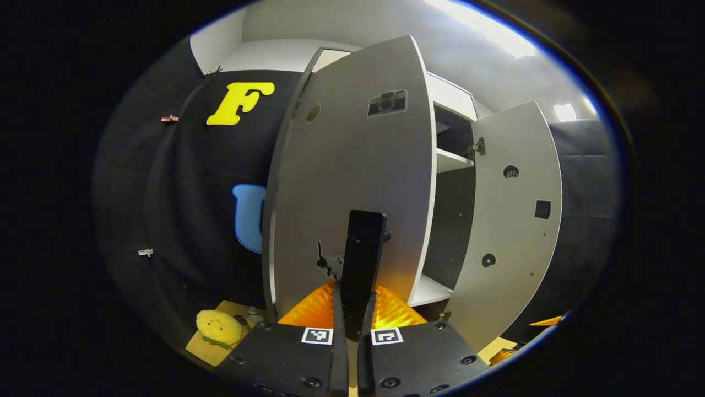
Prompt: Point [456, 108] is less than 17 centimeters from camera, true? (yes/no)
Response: no

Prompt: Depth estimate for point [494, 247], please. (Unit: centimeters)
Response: 30.6 centimeters

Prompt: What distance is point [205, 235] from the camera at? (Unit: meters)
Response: 0.564 meters

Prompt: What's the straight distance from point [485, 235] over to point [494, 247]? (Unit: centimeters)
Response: 4.8 centimeters

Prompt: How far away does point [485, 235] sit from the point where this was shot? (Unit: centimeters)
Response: 34.3 centimeters

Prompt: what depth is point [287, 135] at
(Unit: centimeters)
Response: 29.6 centimeters

